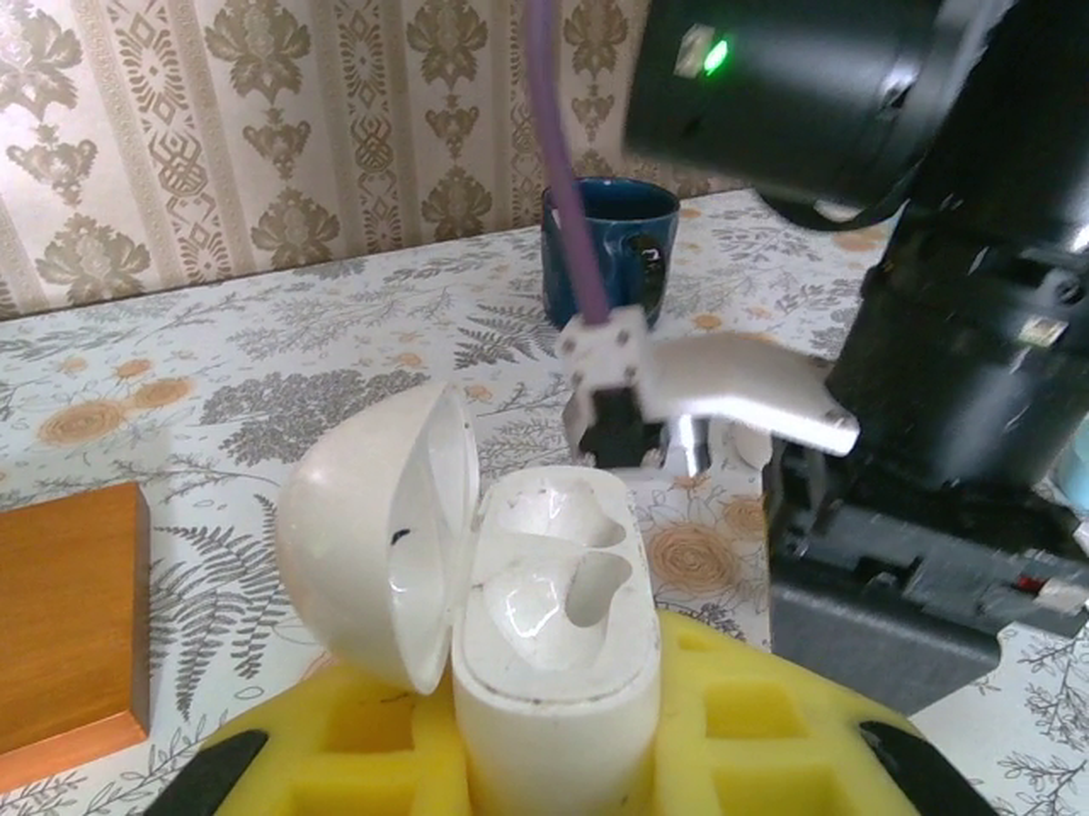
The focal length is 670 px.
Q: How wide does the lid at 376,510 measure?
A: Approximately 2.1 cm
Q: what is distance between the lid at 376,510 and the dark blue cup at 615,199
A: Approximately 43.9 cm
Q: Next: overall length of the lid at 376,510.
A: Approximately 2.9 cm
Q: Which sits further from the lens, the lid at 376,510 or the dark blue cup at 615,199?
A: The dark blue cup
